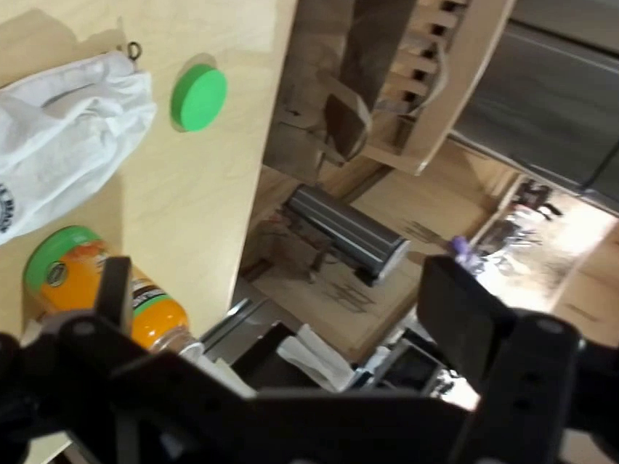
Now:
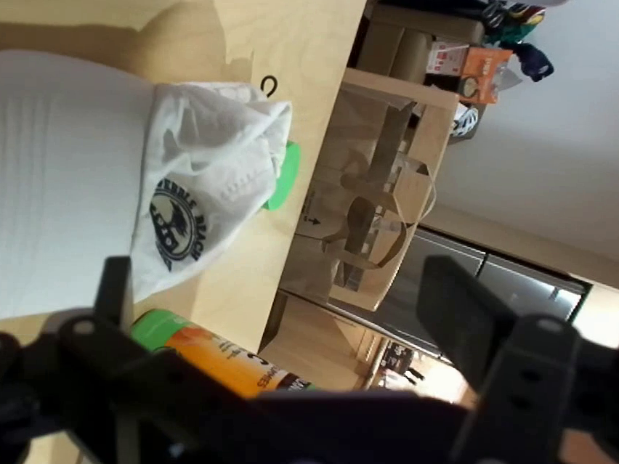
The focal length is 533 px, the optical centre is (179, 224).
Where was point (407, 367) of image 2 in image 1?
[543, 203]
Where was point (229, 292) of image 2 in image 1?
[175, 194]
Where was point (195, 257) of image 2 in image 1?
[3, 230]
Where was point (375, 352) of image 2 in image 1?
[506, 187]
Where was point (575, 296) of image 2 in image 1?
out of view
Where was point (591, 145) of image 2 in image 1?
out of view
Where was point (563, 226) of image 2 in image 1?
out of view
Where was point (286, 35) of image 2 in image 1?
out of view
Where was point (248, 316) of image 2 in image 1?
[216, 207]
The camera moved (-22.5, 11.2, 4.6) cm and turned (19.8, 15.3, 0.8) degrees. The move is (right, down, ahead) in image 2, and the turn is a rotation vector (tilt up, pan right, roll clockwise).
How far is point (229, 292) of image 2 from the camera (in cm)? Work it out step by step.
Same point in image 1: (175, 194)
Lens distortion: small
With the camera's turn undone = (175, 194) rotated by (-19.8, -15.3, -0.8) degrees = (25, 388)
Shift in x = 25 − 229 = -204 px
Pixels from centre = 25 − 179 = -154 px
Depth = (focal length × move right − pixels from centre × move ahead) / shift = (533 × (-22.5) − (-154) × 4.6) / (-204) = (-11992.5 − (-708.4)) / (-204) = -11284.1 / (-204) = 55.3 cm
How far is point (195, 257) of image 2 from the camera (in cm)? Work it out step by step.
Same point in image 1: (3, 230)
Lens distortion: small
With the camera's turn undone = (3, 230) rotated by (-19.8, -15.3, -0.8) degrees = (-196, 444)
Shift in x = -196 − 195 = -391 px
Pixels from centre = -196 − 179 = -375 px
Depth = (focal length × move right − pixels from centre × move ahead) / shift = (533 × (-22.5) − (-375) × 4.6) / (-391) = (-11992.5 − (-1725)) / (-391) = -10267.5 / (-391) = 26.3 cm
